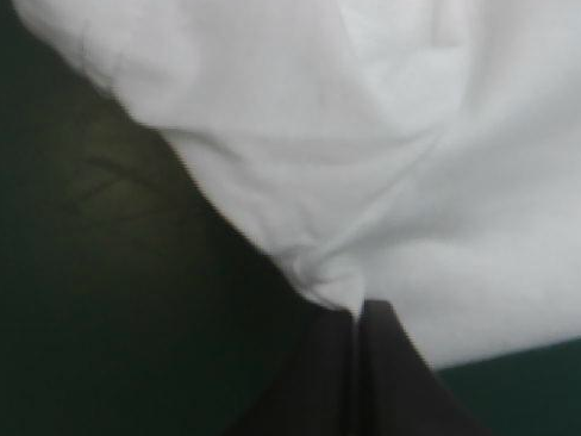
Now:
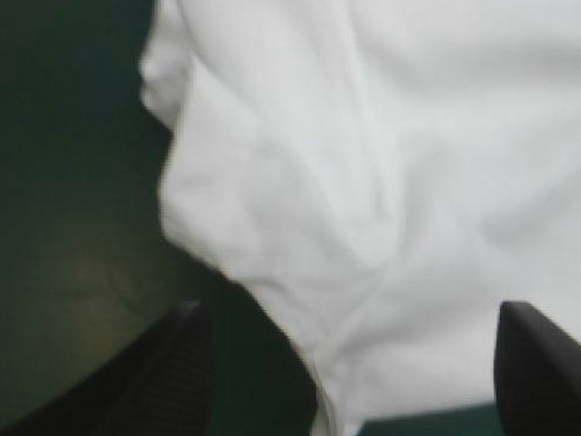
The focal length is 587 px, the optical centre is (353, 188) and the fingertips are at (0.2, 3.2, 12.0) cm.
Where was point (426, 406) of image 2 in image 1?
[505, 343]
